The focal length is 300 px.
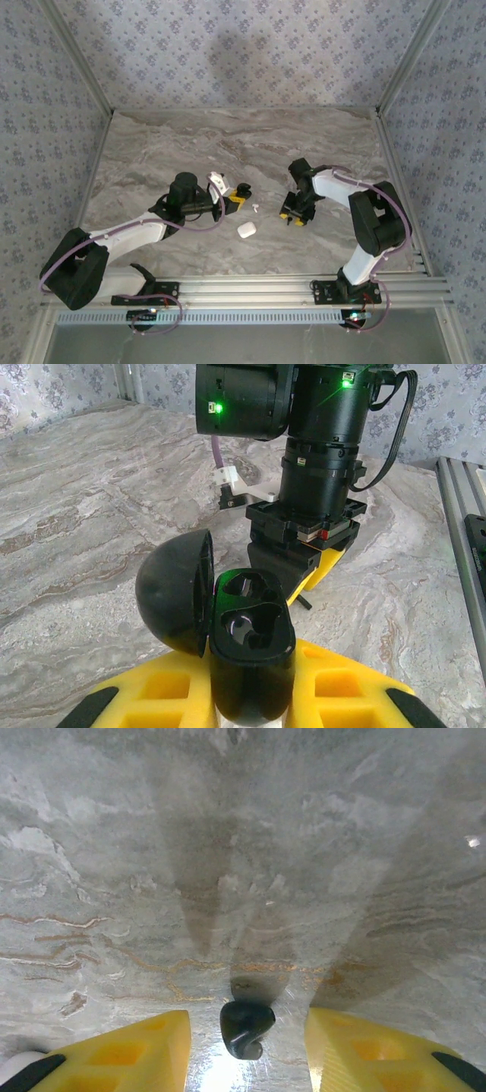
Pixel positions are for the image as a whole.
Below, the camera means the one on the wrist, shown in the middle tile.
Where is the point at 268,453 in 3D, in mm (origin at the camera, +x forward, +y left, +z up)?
(544, -49, 170)

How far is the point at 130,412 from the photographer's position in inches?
24.60

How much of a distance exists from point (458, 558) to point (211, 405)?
368mm

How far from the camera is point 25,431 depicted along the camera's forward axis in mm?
532

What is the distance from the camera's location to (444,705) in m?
0.246

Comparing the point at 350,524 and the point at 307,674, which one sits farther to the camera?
the point at 350,524

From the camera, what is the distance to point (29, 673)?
0.771 feet

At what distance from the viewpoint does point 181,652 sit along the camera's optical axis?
0.236 feet

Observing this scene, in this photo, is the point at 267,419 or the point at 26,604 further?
the point at 26,604

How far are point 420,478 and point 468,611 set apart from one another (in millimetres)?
290

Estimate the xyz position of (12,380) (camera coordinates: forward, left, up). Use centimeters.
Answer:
(49.6, 38.4, 27.9)

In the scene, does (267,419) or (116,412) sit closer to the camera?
(267,419)

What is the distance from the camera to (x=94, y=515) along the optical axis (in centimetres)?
37.9

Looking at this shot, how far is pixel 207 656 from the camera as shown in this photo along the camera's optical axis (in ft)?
0.246

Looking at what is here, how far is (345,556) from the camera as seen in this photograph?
0.364 meters

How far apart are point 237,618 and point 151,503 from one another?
0.360 metres

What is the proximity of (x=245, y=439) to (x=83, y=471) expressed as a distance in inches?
11.48

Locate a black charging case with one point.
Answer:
(250,643)
